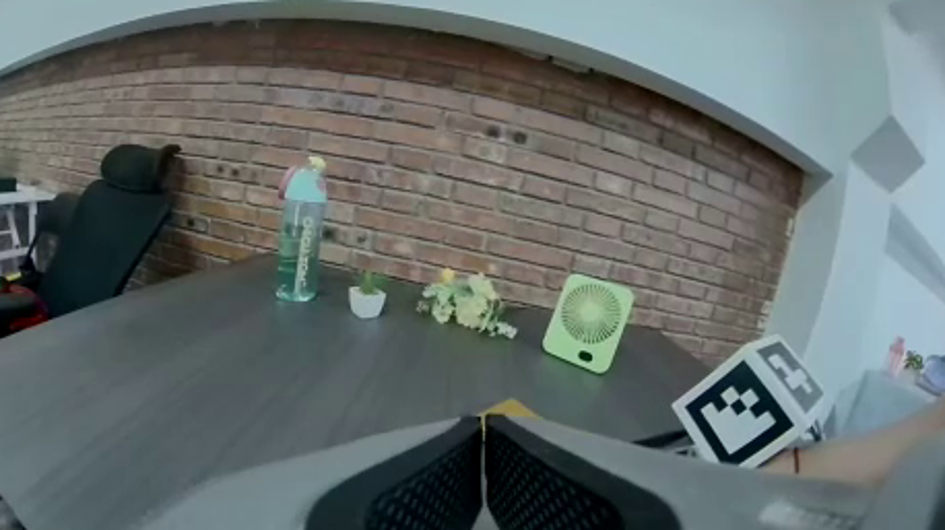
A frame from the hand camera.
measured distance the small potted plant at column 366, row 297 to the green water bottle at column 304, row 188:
23.2 cm
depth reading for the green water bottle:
50.9 cm
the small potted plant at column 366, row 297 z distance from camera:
55.8 cm
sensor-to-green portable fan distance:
57.8 cm
